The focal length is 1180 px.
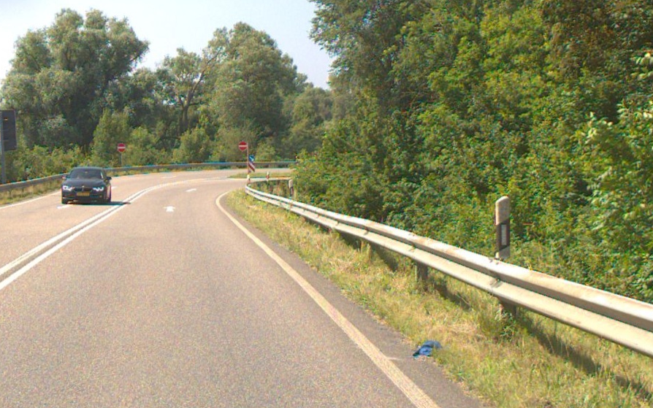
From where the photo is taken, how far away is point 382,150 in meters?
43.9

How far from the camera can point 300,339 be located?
10.7 metres

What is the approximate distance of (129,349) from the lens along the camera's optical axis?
9815 mm

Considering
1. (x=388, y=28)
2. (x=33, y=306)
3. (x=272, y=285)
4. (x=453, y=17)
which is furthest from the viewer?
(x=388, y=28)

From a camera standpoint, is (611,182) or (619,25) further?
(619,25)

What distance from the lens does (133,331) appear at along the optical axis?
10758mm

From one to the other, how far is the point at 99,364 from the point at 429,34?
55.9 meters

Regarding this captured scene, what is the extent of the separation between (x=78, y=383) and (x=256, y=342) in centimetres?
239

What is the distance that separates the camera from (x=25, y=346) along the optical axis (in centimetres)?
984

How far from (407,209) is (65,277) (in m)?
26.1

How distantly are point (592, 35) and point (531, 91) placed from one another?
10888mm

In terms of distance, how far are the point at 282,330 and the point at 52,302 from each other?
10.1 feet

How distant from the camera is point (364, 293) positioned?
13.6 m

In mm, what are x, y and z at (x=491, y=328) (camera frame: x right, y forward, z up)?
(1461, 10857, -1066)

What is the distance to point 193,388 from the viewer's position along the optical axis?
26.8 ft

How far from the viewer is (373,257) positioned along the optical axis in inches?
744

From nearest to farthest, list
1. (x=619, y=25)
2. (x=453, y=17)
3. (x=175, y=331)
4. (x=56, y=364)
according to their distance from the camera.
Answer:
1. (x=56, y=364)
2. (x=175, y=331)
3. (x=619, y=25)
4. (x=453, y=17)

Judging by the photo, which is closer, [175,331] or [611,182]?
[175,331]

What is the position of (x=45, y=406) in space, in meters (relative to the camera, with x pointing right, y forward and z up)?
(-1.79, 7.44, -1.23)

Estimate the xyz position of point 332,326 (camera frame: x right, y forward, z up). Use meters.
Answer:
(0.05, 11.48, -1.13)

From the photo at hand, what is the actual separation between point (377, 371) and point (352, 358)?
1.90 ft

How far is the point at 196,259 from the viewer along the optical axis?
63.4ft

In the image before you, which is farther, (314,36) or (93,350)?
(314,36)
